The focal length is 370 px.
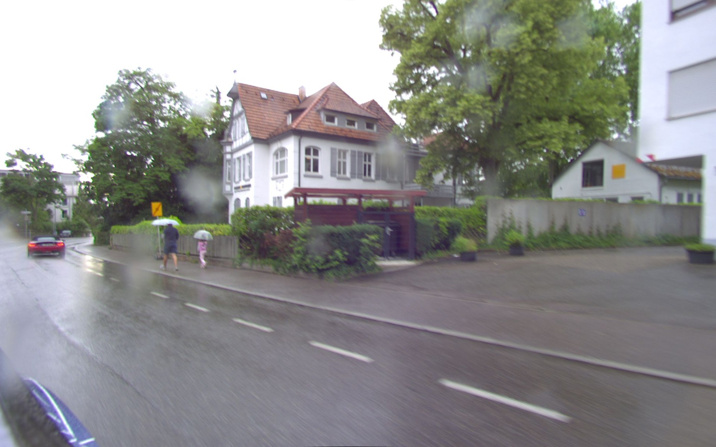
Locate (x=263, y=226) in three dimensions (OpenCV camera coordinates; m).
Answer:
(-2.99, 0.13, 12.59)

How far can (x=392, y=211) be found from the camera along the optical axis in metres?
12.5

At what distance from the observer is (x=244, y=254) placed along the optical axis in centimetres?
1310

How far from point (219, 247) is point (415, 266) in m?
7.40

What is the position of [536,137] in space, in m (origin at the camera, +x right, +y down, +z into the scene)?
(9.48, -4.24, 19.18)

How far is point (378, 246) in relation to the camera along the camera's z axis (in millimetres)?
9998

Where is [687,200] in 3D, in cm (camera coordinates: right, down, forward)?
(2142, -134, 2379)

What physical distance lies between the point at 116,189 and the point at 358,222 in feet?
88.5

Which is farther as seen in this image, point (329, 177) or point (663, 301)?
point (329, 177)

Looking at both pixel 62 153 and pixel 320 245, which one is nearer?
pixel 320 245

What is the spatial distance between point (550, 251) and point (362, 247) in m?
9.03

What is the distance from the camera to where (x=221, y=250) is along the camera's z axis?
13930 mm

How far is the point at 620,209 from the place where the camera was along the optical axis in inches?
715

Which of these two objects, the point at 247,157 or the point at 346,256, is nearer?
the point at 346,256

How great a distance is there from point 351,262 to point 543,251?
8.48 meters

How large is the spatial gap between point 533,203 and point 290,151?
15.3 m

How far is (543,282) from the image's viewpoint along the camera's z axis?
8.09m

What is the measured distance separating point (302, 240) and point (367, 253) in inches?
89.8

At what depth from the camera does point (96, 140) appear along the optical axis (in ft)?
106

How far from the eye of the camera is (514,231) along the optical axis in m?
14.7

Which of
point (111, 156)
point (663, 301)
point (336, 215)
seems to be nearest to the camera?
point (663, 301)

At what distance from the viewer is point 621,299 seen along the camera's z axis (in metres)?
6.40

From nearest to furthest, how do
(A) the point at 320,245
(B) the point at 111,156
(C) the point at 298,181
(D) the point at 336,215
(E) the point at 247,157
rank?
(A) the point at 320,245, (D) the point at 336,215, (C) the point at 298,181, (E) the point at 247,157, (B) the point at 111,156
